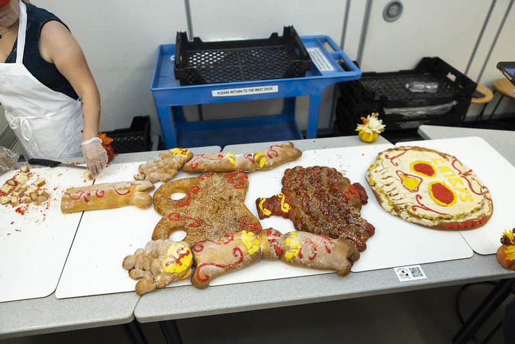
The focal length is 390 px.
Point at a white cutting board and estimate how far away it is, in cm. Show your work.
Position in the image: (139, 228)
Edge pixels: (74, 244), (458, 234)
Size in pixels = sqrt((458 - 74)^2 + (244 - 234)^2) = 384 px
True size: about 117.0 cm
Depth = focal length * true size / size in pixels = 390 * 117.0 / 384 = 118.8 cm
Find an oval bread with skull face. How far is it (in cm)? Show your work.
Position in the image: (429, 189)
Edge pixels: (369, 167), (492, 212)
Size in pixels = sqrt((492 - 369)^2 + (212 - 167)^2) = 131 px
True size: about 43.7 cm
Depth = focal length * true size / size in pixels = 390 * 43.7 / 131 = 130.1 cm
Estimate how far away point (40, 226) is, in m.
1.232
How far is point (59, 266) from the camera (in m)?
1.120
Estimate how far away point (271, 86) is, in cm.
175.3
